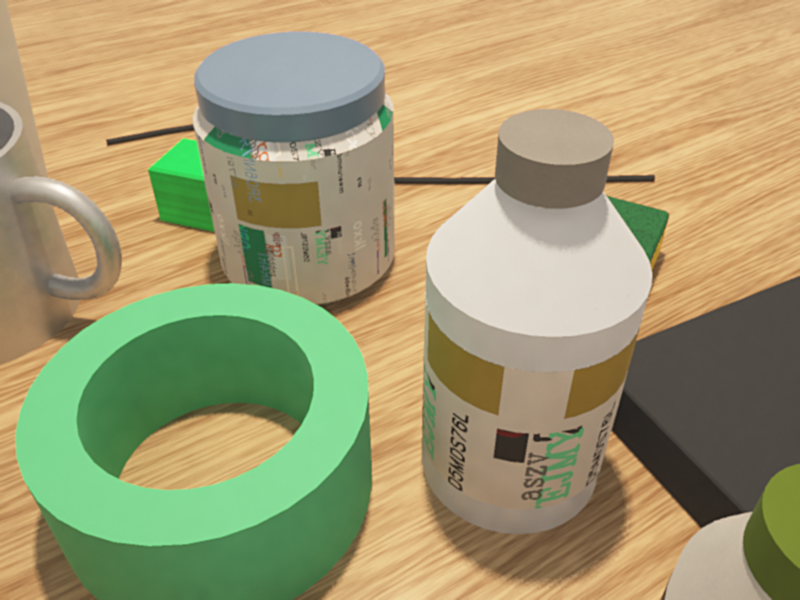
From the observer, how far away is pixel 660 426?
26.7 centimetres

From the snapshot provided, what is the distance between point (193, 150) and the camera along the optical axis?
395 mm

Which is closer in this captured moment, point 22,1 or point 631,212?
point 631,212

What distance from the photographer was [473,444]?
23.8cm

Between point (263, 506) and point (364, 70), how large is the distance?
183mm

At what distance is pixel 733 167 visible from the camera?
0.446 m

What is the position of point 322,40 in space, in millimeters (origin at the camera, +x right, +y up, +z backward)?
(-34, 115, -335)

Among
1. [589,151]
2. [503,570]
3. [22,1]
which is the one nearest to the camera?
[589,151]

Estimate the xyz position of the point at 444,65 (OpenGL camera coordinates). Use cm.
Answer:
(3.3, 17.3, -55.6)

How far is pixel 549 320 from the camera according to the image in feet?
0.655

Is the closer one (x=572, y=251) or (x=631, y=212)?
(x=572, y=251)

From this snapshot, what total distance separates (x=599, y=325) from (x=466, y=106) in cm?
33.4

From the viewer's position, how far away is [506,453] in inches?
9.21

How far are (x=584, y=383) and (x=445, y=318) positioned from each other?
0.044 metres

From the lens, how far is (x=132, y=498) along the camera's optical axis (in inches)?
8.52

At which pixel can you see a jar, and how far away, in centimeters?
[298, 162], 29.6 centimeters

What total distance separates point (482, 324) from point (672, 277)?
198 mm

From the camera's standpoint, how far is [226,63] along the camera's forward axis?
1.040 ft
